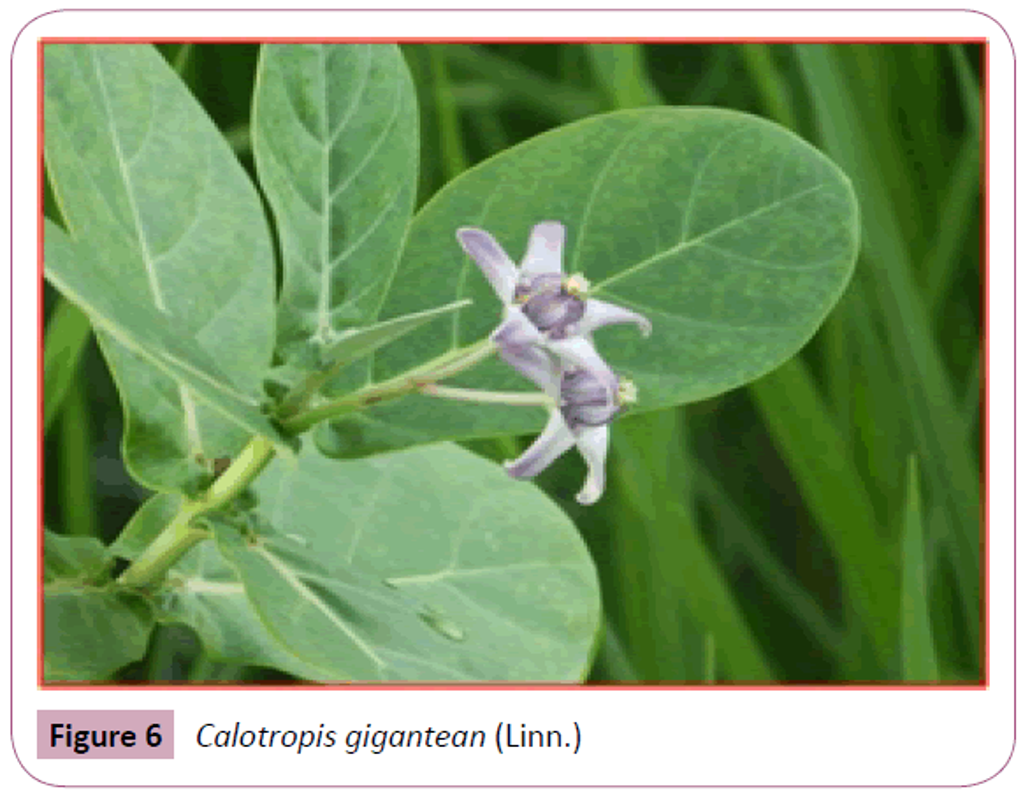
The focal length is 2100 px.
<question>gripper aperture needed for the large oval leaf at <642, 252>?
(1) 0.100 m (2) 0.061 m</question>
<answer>(2) 0.061 m</answer>
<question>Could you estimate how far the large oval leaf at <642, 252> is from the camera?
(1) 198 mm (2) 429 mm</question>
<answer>(2) 429 mm</answer>
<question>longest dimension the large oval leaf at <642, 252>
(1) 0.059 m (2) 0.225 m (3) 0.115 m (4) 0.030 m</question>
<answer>(3) 0.115 m</answer>
